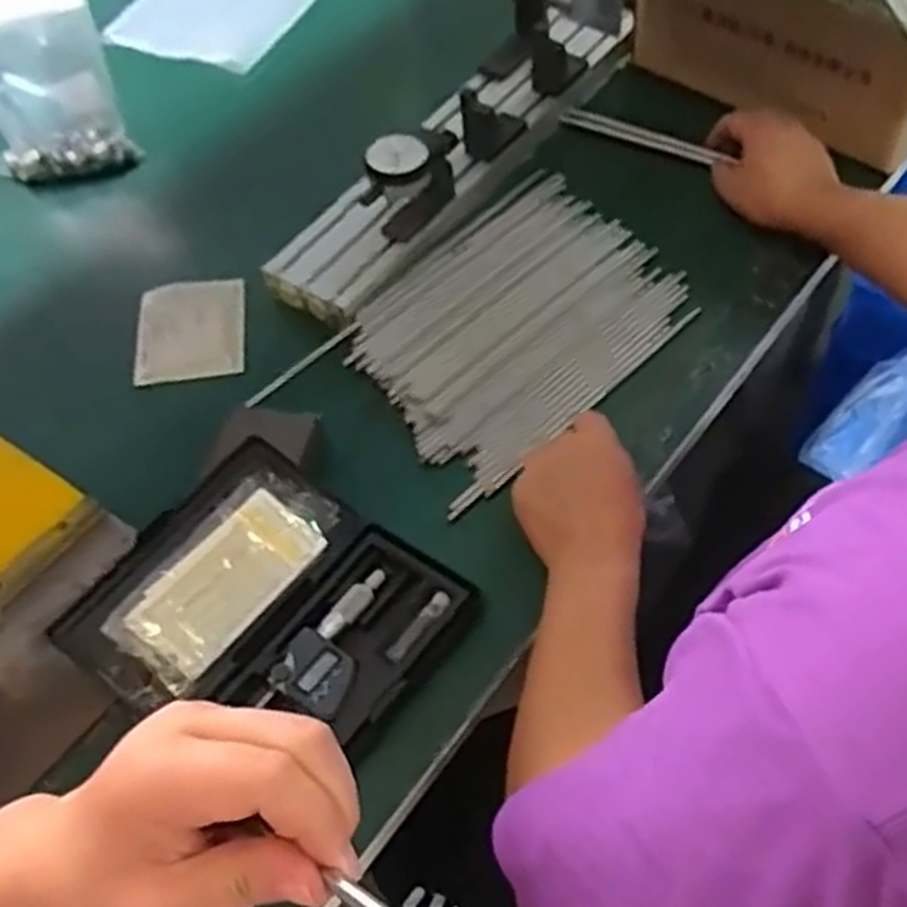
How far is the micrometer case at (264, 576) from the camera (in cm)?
62.3
